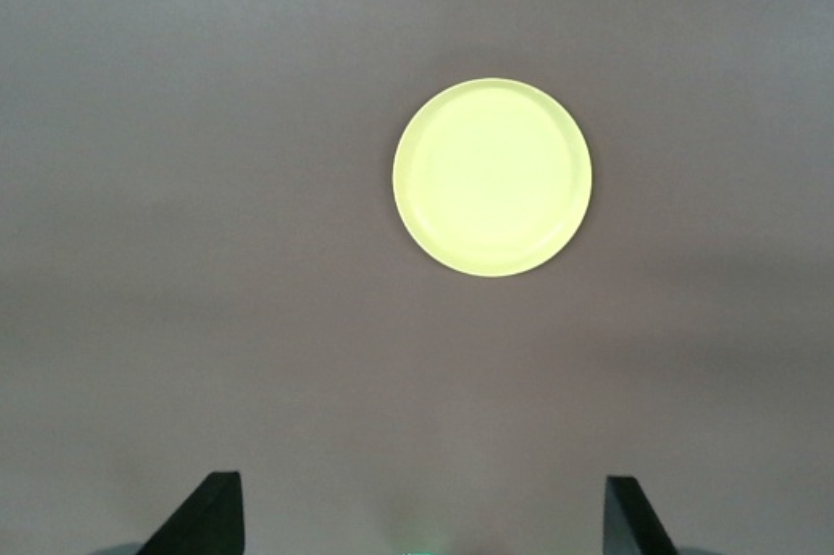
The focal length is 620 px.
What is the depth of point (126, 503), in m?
0.705
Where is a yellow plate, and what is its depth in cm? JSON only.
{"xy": [490, 162], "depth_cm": 57.8}
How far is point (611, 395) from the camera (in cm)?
63.4
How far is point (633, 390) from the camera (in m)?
0.631
